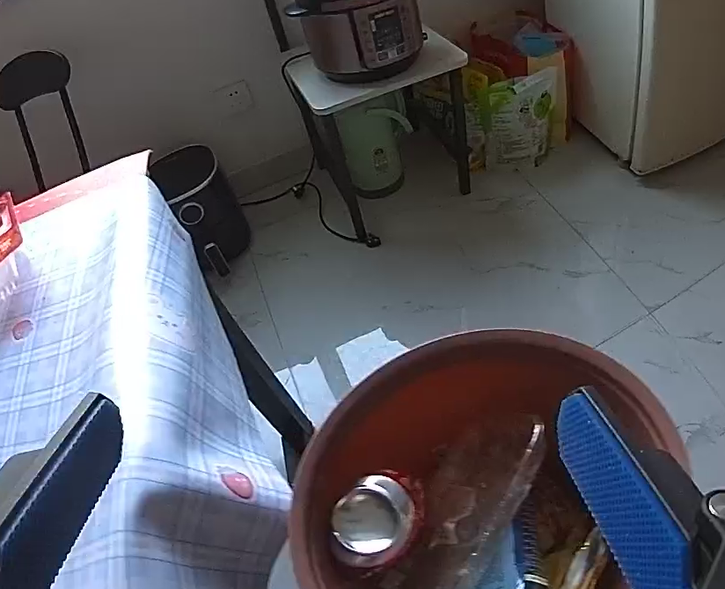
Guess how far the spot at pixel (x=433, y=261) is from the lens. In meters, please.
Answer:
1.371 metres
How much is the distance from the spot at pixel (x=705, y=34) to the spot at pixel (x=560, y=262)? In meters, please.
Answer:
0.724 metres
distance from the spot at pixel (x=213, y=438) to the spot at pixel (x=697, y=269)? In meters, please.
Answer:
1.246 metres
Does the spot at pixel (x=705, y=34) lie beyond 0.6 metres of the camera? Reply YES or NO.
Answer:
YES
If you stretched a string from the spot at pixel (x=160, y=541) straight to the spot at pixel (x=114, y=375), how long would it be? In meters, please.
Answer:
0.132 metres
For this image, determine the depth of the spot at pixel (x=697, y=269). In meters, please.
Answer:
1.171 metres
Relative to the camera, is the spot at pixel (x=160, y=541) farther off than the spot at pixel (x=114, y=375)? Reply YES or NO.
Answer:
NO
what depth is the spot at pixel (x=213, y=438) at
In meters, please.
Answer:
0.371 metres
